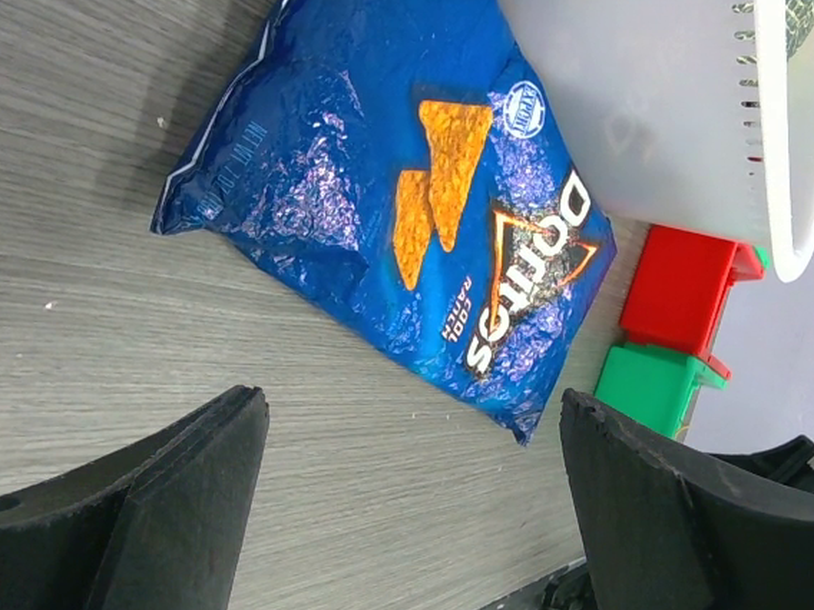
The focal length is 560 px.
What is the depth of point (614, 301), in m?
0.507
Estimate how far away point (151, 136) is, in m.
0.194
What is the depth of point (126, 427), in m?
0.213
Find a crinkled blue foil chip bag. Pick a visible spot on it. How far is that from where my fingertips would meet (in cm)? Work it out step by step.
Where the fingertips would meet: pixel (411, 397), depth: about 14.9 cm
Crinkled blue foil chip bag: pixel (380, 156), depth: about 22.1 cm
Forward = object depth - fingertip depth = 22.1 - 14.9 = 7.2 cm
Right of the fingertips: about -1.4 cm
Down from the fingertips: about -8.6 cm
Distance = sqrt(forward^2 + right^2 + down^2) = sqrt(7.2^2 + (-1.4)^2 + (-8.6)^2) = 11.3 cm
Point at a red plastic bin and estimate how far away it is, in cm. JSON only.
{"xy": [688, 271], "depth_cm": 49.0}
